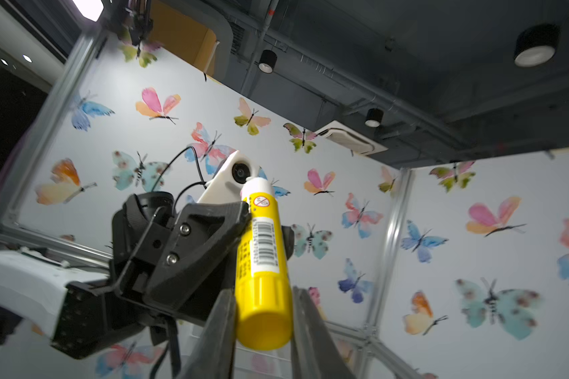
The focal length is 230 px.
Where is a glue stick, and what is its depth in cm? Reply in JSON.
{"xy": [261, 287], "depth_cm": 8.5}
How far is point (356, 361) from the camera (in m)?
0.719
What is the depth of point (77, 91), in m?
0.573
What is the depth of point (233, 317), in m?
0.077
